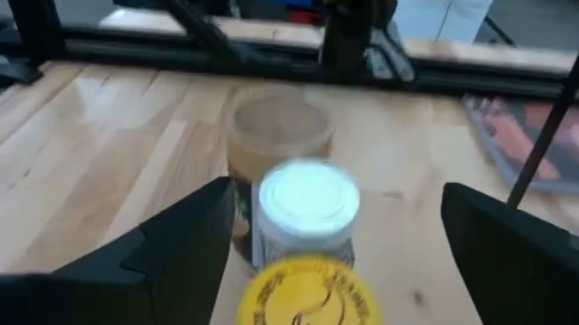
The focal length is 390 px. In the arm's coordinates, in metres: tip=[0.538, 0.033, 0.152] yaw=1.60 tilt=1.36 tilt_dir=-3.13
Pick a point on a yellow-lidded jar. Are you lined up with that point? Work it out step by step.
Yellow-lidded jar: pixel (308, 303)
Spot straight below the gripper: (326, 290)
Gap right in the image ≈ -0.006 m
Gap up in the image ≈ -0.006 m
Image right, in the arm's axes = (cos(yaw), sin(yaw)) = (cos(1.60), sin(1.60)) = (-0.029, 1.000)
Image up, in the arm's axes = (-sin(yaw), cos(yaw)) = (-1.000, -0.029)
Move = gap right × image right + gap up × image up = -0.006 × (-0.029, 1.000) + (-0.006) × (-1.000, -0.029) = (0.006, -0.006) m
Goal = tip + move = (0.538, 0.033) + (0.006, -0.006) = (0.544, 0.027) m
Distance to move = √(0.006² + (-0.006)²) = 0.008 m
Lined up (within 0.02 m)? 0.008 < 0.02, so yes
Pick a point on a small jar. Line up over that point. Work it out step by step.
Small jar: pixel (308, 201)
Spot straight below the gripper: (326, 290)
Gap right in the image ≈ -0.006 m
Gap up in the image ≈ 0.042 m
Image right, in the arm's axes = (cos(yaw), sin(yaw)) = (cos(1.60), sin(1.60)) = (-0.029, 1.000)
Image up, in the arm's axes = (-sin(yaw), cos(yaw)) = (-1.000, -0.029)
Move = gap right × image right + gap up × image up = -0.006 × (-0.029, 1.000) + 0.042 × (-1.000, -0.029) = (-0.042, -0.007) m
Goal = tip + move = (0.538, 0.033) + (-0.042, -0.007) = (0.496, 0.026) m
Distance to move = √((-0.042)² + (-0.007)²) = 0.043 m
Lined up before moving (within 0.02 m)? 0.043 ≥ 0.02, so no
